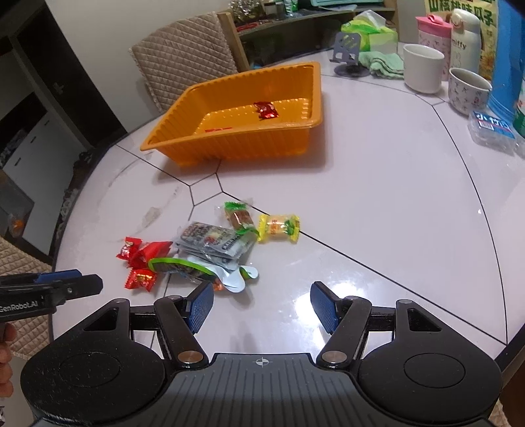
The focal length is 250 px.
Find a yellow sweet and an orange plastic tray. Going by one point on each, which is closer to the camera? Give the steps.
Yellow sweet: at (279, 227), depth ≈ 25.8 cm
Orange plastic tray: at (229, 145), depth ≈ 32.7 cm
Compare the depths: 25.8 < 32.7
Closer to the camera: yellow sweet
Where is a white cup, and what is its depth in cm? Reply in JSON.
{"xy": [423, 67], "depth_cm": 29.5}
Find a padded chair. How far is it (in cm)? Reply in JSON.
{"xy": [186, 52], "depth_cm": 87.8}
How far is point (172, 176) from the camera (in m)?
0.39
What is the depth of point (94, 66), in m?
0.88
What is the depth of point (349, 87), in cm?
40.6
